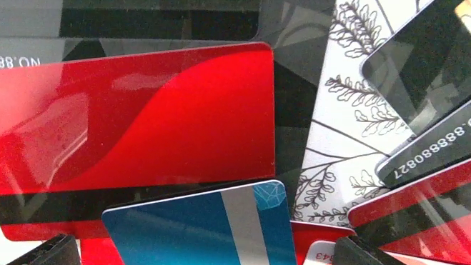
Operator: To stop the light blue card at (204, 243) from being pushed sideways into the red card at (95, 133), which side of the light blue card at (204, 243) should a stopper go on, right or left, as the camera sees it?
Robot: left
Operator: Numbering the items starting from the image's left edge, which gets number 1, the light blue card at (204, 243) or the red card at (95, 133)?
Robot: the red card
